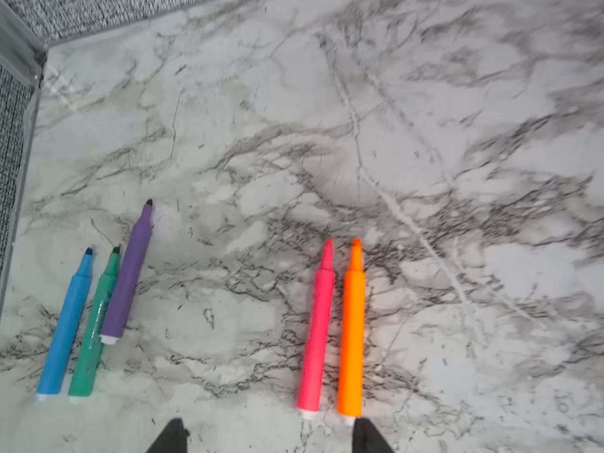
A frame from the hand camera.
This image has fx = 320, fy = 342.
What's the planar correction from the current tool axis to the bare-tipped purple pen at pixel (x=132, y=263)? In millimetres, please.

The sideways and vertical offset from the gripper's axis to the bare-tipped purple pen at pixel (x=132, y=263) is 115 millimetres left and 46 millimetres down.

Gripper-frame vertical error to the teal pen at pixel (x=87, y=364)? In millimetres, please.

For the arm to point straight at the teal pen at pixel (x=87, y=364), its up/down shift in the tool frame is 107 millimetres down.

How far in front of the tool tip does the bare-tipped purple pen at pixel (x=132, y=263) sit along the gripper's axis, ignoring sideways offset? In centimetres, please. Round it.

The forward distance from the fingertips along the gripper's pointing direction to the bare-tipped purple pen at pixel (x=132, y=263) is 18 centimetres.

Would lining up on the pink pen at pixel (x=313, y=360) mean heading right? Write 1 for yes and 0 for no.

1

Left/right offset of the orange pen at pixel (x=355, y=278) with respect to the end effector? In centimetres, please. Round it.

The TCP must translate sideways to align with the orange pen at pixel (x=355, y=278), by 7 centimetres right.

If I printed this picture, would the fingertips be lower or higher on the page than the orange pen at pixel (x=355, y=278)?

The fingertips are lower in the picture.

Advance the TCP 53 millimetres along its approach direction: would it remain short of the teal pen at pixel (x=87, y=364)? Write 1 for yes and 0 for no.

1

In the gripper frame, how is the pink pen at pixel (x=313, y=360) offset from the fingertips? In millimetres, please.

In the end effector's own frame, reaching the pink pen at pixel (x=313, y=360) takes a move of 34 millimetres right, 78 millimetres down and 107 millimetres forward.

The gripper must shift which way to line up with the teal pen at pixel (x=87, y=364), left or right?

To reach the teal pen at pixel (x=87, y=364), the hand has to go left.

